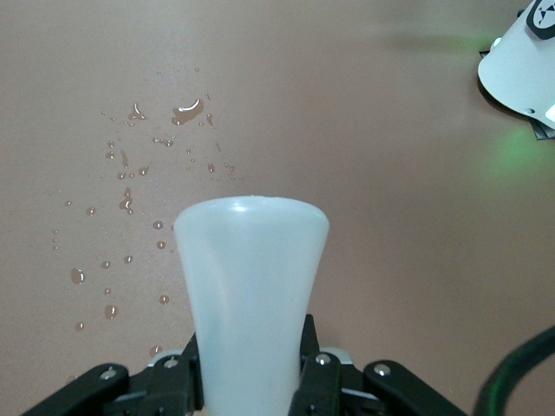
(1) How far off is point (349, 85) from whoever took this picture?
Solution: Approximately 0.482m.
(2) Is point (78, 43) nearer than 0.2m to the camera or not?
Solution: no
